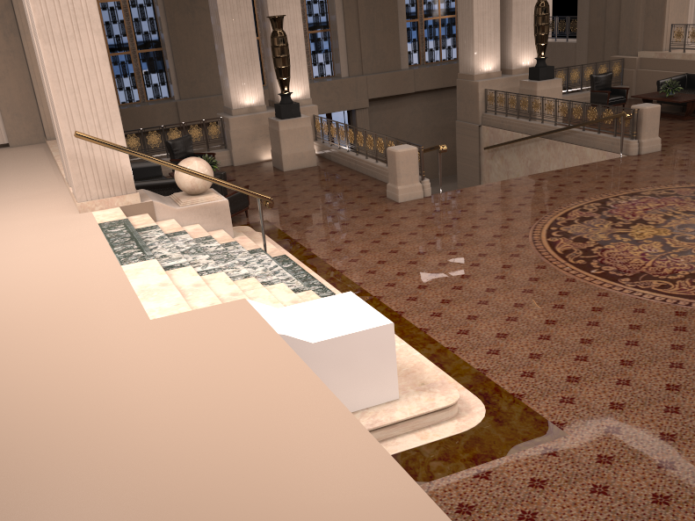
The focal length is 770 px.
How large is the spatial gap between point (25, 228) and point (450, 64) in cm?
1867

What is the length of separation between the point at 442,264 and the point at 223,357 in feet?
15.8

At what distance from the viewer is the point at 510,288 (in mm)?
8556

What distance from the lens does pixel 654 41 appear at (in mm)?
19755

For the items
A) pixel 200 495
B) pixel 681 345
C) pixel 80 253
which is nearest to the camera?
pixel 200 495

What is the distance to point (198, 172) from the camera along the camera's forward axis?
30.7 ft

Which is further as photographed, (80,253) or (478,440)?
(80,253)

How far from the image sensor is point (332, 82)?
23876 millimetres

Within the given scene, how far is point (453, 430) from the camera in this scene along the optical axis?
19.2ft

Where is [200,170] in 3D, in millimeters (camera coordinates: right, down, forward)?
(-1877, -1142, 10132)

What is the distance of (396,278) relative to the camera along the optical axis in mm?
9198

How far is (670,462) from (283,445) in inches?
112

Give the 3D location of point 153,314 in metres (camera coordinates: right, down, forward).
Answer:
(-1.52, 0.43, 6.07)

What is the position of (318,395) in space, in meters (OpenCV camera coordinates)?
(-0.17, 0.80, 4.56)

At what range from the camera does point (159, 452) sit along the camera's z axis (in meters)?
4.11

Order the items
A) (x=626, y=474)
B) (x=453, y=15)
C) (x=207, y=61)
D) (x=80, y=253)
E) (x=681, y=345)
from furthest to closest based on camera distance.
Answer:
(x=453, y=15) → (x=207, y=61) → (x=80, y=253) → (x=681, y=345) → (x=626, y=474)

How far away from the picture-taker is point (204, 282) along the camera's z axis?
712cm

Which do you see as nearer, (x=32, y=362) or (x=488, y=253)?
(x=32, y=362)

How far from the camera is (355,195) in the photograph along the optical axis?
13.2 metres

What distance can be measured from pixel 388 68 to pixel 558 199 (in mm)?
14062

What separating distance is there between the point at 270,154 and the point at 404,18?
1008cm

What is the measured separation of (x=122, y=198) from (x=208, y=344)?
4770 mm

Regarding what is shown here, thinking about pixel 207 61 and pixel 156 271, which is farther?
pixel 207 61
